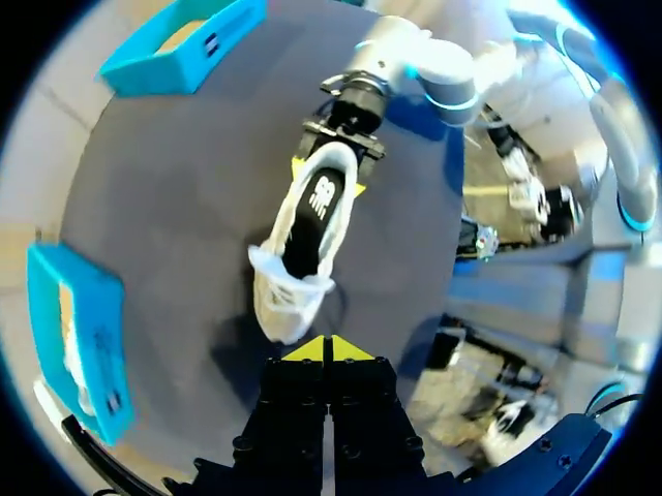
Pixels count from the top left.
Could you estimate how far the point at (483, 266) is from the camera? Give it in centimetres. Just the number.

66.6

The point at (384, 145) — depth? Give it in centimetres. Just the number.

38.8

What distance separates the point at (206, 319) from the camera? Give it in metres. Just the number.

0.316

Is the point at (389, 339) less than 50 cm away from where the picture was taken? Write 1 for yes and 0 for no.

1

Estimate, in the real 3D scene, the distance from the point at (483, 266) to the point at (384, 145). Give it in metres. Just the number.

0.601

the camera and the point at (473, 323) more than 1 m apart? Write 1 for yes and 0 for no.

0

